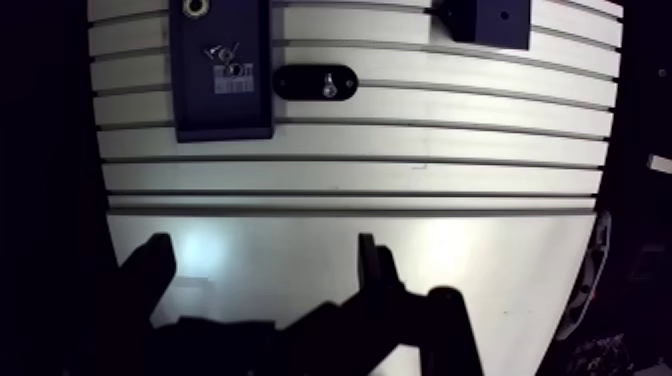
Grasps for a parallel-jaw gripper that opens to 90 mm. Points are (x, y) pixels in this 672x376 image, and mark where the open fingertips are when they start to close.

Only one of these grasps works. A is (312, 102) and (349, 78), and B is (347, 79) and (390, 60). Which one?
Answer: A

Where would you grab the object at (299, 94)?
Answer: [[314, 62], [322, 110]]

